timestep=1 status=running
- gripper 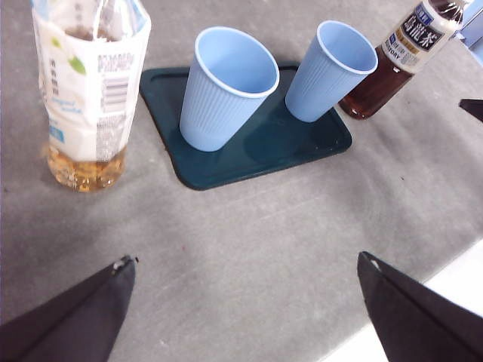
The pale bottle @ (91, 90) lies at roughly 8.1 inches from the camera.
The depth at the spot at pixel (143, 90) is 15.2 inches.
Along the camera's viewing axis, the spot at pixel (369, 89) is 19.2 inches out.
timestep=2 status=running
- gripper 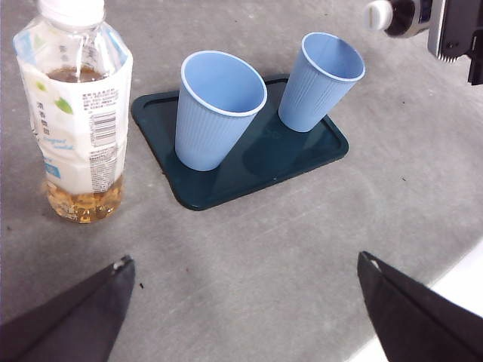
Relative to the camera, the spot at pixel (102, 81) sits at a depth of 7.7 inches.
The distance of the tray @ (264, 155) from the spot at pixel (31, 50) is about 11.3 inches.
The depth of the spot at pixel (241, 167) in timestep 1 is 15.5 inches.
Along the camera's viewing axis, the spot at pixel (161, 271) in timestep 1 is 12.1 inches out.
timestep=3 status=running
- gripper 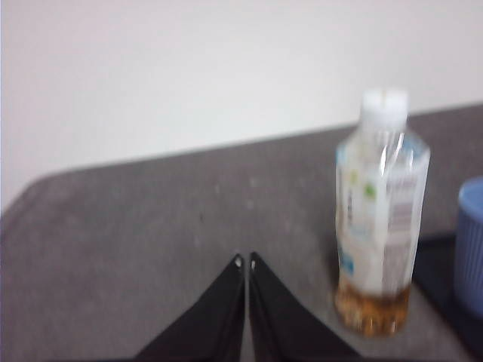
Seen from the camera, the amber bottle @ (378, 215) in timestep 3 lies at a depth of 8.7 inches.
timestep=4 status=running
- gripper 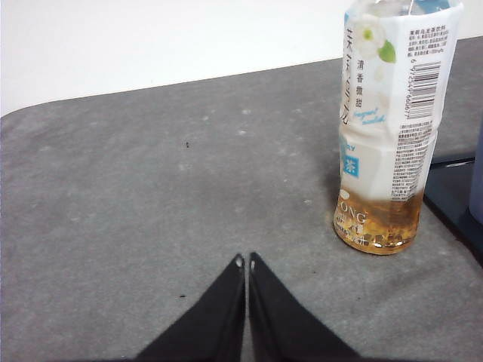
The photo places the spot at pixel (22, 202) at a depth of 15.0 inches.
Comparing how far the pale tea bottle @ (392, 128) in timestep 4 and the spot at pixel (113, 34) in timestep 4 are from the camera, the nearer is the pale tea bottle @ (392, 128) in timestep 4.
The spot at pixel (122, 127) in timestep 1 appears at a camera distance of 9.9 inches.
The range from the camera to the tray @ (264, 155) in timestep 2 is 17.0 inches.
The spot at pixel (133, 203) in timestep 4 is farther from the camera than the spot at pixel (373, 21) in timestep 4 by 7.8 inches.
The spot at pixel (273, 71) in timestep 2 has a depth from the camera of 21.1 inches.
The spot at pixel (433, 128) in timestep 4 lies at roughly 7.1 inches from the camera.
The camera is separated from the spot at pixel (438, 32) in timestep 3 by 27.4 inches.
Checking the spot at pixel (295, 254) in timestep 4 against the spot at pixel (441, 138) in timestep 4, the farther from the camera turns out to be the spot at pixel (441, 138) in timestep 4.
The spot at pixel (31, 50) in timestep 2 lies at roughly 7.2 inches from the camera.
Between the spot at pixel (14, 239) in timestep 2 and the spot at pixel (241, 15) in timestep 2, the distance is 19.1 inches.
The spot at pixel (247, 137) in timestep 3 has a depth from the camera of 29.2 inches.
